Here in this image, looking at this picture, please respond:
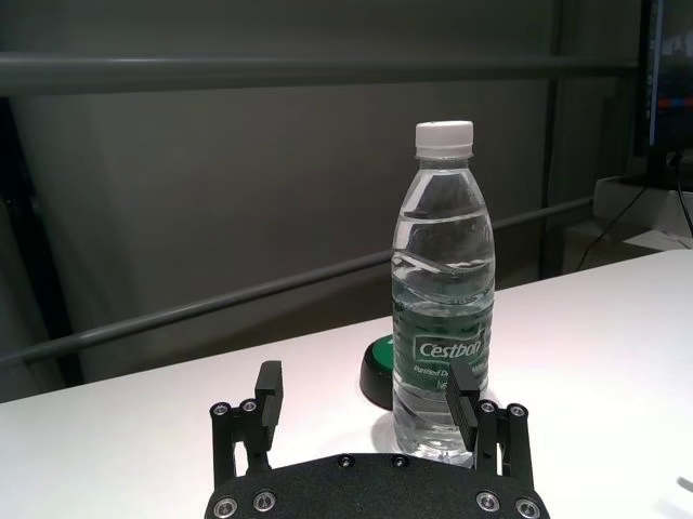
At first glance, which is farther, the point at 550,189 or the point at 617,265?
the point at 550,189

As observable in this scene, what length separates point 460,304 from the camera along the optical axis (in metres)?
0.246

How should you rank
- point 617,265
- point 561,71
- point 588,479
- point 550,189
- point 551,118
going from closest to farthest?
point 588,479, point 617,265, point 561,71, point 551,118, point 550,189

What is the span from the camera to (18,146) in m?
0.681

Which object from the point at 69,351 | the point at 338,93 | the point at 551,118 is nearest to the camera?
the point at 69,351

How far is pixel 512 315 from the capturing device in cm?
50.4

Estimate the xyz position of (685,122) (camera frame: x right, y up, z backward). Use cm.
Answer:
(74.1, 29.4, -90.8)

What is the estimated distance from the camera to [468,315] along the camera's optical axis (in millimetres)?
249

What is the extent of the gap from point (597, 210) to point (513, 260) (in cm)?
29.2

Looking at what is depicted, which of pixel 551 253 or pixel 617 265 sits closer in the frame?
pixel 617 265

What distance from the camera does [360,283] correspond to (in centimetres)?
107.3

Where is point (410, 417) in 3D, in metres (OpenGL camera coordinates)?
(0.046, -0.107, -0.284)

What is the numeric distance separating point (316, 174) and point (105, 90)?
0.470m

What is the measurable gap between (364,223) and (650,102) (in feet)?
2.073

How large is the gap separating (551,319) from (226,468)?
45.1cm

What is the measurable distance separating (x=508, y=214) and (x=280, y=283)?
843 millimetres

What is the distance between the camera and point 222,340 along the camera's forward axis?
930mm

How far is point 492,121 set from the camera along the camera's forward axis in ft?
3.791

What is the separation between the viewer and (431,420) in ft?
0.903

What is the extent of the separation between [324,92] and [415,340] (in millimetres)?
748

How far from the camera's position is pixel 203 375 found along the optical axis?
1.358ft

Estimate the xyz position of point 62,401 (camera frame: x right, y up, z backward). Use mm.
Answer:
(-257, -131, -385)

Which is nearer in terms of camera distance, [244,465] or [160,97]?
[244,465]
